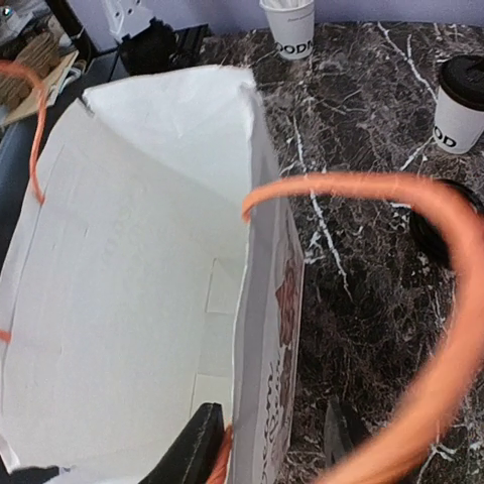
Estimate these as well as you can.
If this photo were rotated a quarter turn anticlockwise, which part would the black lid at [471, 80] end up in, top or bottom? top
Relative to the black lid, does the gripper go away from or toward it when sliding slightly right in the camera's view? toward
